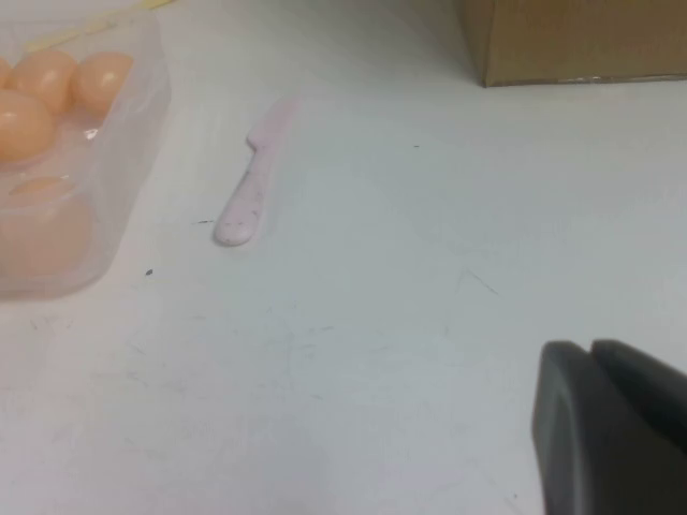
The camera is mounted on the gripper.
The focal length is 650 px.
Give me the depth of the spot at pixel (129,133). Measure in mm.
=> About 371mm.
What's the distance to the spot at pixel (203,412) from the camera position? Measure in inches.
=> About 10.5in.
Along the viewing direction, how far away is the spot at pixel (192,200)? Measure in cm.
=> Around 38.4cm.
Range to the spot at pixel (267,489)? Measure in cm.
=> 23.9cm.
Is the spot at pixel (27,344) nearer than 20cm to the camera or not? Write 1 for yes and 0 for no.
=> 0
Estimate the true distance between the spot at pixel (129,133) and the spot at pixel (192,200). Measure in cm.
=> approx 5.1cm
